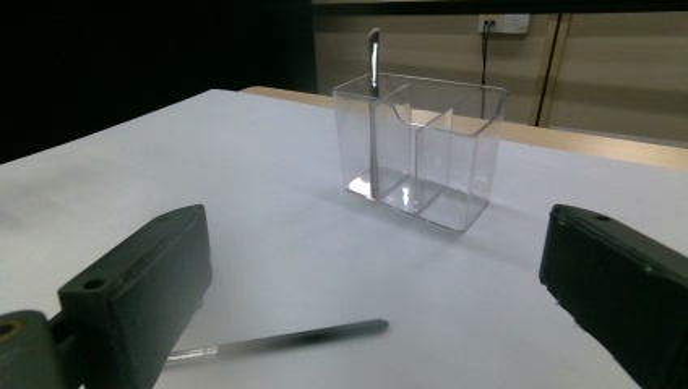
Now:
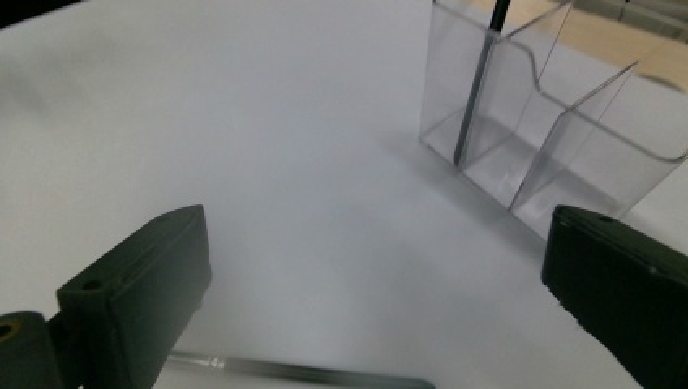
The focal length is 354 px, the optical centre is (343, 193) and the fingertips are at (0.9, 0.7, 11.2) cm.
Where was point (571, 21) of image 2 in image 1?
[415, 94]
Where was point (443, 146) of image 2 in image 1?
[362, 189]
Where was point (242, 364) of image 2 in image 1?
[235, 346]
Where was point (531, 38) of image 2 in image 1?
[393, 101]
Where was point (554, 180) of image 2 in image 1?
[440, 194]
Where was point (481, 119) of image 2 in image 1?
[382, 169]
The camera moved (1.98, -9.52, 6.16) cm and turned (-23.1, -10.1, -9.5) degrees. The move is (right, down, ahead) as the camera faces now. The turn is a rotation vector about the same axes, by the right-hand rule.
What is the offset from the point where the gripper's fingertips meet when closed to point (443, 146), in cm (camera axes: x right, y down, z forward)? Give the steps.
Match in image 1: (362, 189)
Lens distortion: small
Without the rotation = (362, 189) rotated by (23.1, 10.1, 9.5) degrees = (445, 45)
Shift in y = 45 - 146 = -101 px
Pixels from centre = 45 - 193 = -148 px
Depth = (focal length * move down - pixels from centre * move ahead) / shift = (354 * (-9.52) - (-148) * 6.16) / (-101) = (-3370.08 - (-911.68)) / (-101) = -2458.4 / (-101) = 24.3 cm
Right of the camera = (x - centre x) * depth / focal length = (443 - 343) * 24.3 / 354 = 6.9 cm
Down from the camera = (y - centre y) * depth / focal length = (146 - 193) * 24.3 / 354 = -3.2 cm
From the fingertips = (right, down, depth) - fingertips = (6.9, -3.2, 24.3) - (0.9, 0.7, 11.2) = (6.0, -3.9, 13.1) cm
Between the fingers? no
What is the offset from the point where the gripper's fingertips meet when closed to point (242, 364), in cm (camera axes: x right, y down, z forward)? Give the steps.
Match in image 1: (235, 346)
Lens distortion: small
Without the rotation = (235, 346) rotated by (23.1, 10.1, 9.5) degrees = (296, 180)
Shift in y = 180 - 364 = -184 px
Pixels from centre = 180 - 193 = -13 px
Depth = (focal length * move down - pixels from centre * move ahead) / shift = (354 * (-9.52) - (-13) * 6.16) / (-184) = (-3370.08 - (-80.08)) / (-184) = -3290 / (-184) = 17.9 cm
Right of the camera = (x - centre x) * depth / focal length = (242 - 343) * 17.9 / 354 = -5.1 cm
Down from the camera = (y - centre y) * depth / focal length = (364 - 193) * 17.9 / 354 = 8.6 cm
From the fingertips = (right, down, depth) - fingertips = (-5.1, 8.6, 17.9) - (0.9, 0.7, 11.2) = (-6.0, 7.9, 6.7) cm
Between the fingers? no
